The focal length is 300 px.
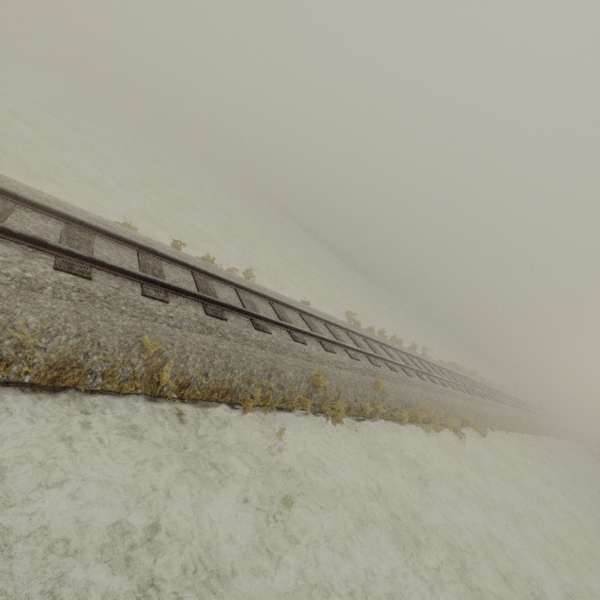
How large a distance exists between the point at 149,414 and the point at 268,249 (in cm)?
1939

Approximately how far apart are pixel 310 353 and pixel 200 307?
3.51m

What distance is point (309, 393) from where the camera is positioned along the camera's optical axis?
7.65 metres

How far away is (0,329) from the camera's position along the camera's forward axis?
3885 mm

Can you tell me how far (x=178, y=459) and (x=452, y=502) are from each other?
27.4ft

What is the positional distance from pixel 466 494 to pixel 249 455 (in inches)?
323

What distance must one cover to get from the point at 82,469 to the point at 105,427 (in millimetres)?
641

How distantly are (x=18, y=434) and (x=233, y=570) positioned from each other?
3.45 metres

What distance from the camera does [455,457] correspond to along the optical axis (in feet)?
38.5

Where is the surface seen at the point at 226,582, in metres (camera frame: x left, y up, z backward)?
(0.99, -3.80, -4.04)

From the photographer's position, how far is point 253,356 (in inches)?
273

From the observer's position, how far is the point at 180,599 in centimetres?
361

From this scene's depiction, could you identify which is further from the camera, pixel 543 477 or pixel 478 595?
pixel 543 477

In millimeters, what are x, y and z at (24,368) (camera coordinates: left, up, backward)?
(3640, -912, -3969)

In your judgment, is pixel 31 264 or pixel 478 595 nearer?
pixel 31 264

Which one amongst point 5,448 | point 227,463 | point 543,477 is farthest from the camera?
point 543,477

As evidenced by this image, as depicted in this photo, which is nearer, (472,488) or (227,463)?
(227,463)

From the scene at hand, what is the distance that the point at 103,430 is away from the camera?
4617mm

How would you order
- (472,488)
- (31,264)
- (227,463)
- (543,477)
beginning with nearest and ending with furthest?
(31,264) < (227,463) < (472,488) < (543,477)

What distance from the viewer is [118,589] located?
11.0 feet

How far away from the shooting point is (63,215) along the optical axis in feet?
20.6

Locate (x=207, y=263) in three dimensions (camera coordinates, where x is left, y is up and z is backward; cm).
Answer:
(311, 122, -1011)
